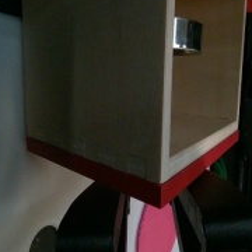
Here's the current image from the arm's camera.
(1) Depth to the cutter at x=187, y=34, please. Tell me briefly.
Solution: 99 mm.
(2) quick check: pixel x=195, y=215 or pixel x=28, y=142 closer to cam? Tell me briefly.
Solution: It's pixel x=195, y=215.
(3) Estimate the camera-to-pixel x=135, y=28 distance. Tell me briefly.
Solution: Close to 67 mm.
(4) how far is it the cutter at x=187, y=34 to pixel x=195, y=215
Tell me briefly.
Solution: That's roughly 60 mm.
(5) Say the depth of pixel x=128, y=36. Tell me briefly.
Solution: It's roughly 69 mm from the lens.
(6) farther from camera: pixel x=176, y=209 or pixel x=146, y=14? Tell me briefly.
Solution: That's pixel x=176, y=209.
